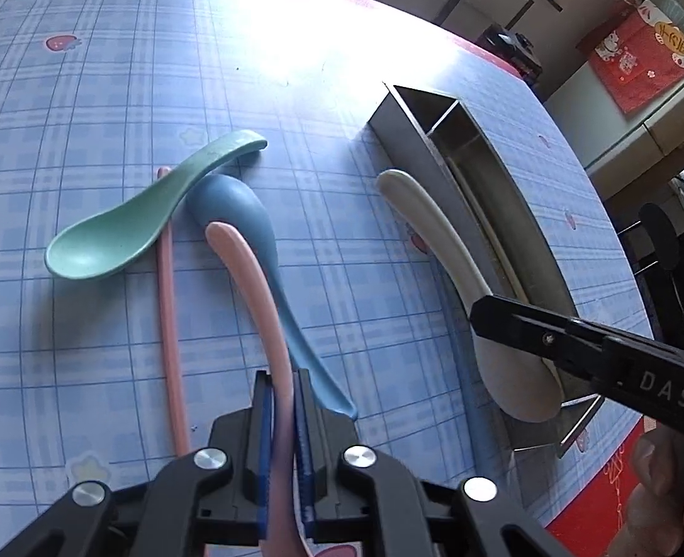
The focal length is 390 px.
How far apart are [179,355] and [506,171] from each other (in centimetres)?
28.0

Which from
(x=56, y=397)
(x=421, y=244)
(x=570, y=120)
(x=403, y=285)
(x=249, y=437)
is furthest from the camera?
(x=570, y=120)

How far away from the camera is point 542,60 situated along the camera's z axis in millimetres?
1553

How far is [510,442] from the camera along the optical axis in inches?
9.08

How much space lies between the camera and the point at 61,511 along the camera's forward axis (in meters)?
0.048

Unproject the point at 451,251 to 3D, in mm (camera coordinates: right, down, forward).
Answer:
(51, -13, 173)

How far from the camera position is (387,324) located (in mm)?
219

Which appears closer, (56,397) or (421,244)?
(56,397)

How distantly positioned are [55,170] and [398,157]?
228 mm

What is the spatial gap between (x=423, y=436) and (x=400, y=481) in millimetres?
141

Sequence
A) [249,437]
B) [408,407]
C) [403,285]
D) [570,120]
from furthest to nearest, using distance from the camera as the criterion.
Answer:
[570,120], [403,285], [408,407], [249,437]

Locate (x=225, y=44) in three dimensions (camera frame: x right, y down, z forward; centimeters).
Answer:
(-8.7, -19.2, 26.4)

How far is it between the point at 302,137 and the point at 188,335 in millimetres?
158

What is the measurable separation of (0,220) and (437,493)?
0.691ft

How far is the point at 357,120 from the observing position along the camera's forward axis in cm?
29.1

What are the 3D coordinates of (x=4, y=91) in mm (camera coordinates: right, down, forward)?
(-209, -126, 155)

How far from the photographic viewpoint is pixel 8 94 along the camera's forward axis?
0.156 m

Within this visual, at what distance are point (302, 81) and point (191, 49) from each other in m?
0.092

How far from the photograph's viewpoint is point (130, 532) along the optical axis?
55 mm

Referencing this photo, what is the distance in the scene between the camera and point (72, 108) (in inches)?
6.93

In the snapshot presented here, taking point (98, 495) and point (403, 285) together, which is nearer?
point (98, 495)

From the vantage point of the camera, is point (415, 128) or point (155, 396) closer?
point (155, 396)

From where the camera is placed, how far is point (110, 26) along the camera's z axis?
0.715ft
